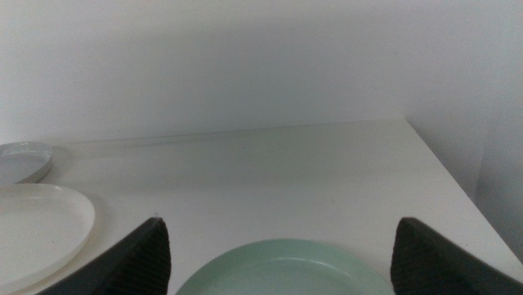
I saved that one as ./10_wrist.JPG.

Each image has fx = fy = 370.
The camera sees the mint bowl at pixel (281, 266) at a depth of 35.1cm.
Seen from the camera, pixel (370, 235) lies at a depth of 38.5cm.
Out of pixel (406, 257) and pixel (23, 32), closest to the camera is pixel (406, 257).
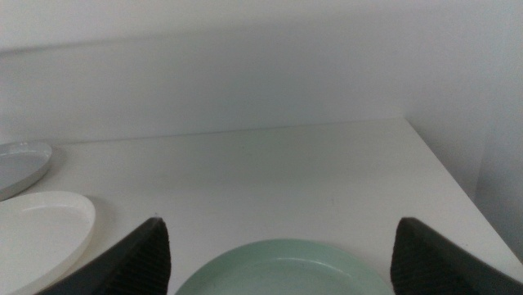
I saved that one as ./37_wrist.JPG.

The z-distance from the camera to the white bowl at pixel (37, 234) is 43.4cm.
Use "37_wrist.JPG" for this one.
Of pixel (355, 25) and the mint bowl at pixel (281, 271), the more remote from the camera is pixel (355, 25).
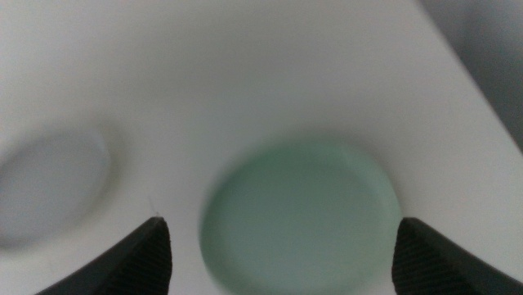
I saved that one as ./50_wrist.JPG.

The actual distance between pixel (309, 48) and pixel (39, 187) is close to 39.4cm.
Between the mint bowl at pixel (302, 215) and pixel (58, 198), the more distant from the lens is pixel (58, 198).
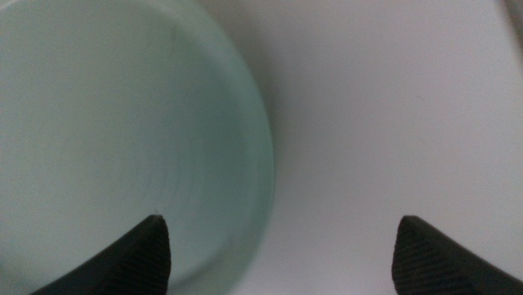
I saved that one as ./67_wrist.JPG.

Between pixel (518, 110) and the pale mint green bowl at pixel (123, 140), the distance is 20.1cm.
